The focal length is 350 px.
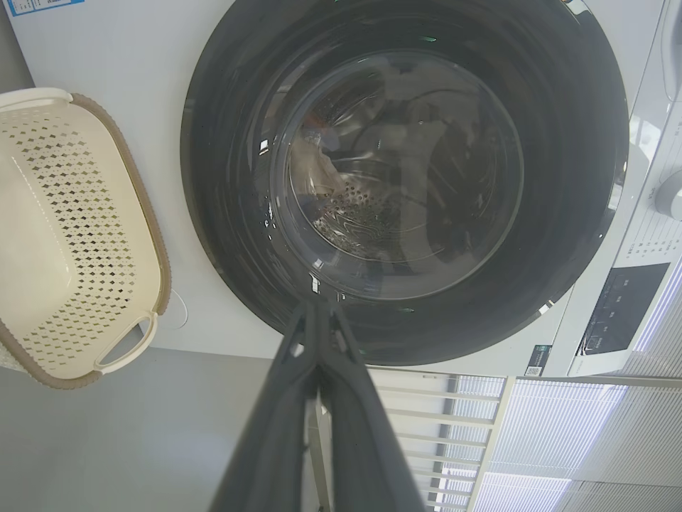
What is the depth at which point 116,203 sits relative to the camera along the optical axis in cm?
42.9

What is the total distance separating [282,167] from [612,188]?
33.6 cm

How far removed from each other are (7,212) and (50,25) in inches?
8.52

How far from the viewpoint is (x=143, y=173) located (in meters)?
0.42

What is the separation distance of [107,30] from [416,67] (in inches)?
12.75

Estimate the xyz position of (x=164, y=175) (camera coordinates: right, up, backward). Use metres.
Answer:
(-0.220, 0.100, -0.420)

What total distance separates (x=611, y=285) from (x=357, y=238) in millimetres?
301

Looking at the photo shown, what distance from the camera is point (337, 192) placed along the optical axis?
428 mm

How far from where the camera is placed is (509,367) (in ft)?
1.64

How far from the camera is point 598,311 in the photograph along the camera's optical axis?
0.43 meters

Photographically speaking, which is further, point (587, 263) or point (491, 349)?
point (491, 349)

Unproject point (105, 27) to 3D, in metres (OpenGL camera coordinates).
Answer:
(-0.247, 0.240, -0.339)

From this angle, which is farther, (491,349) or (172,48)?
(491,349)

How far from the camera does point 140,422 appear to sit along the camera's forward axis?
23.62 inches

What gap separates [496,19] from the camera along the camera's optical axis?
28.3 cm

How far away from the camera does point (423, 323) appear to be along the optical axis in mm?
436

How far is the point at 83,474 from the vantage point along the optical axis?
1.568 ft

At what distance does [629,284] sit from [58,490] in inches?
30.05

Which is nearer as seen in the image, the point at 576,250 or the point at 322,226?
the point at 576,250

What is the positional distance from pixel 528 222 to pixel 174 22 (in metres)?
0.42

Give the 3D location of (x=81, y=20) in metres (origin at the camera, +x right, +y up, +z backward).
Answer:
(-0.274, 0.249, -0.337)
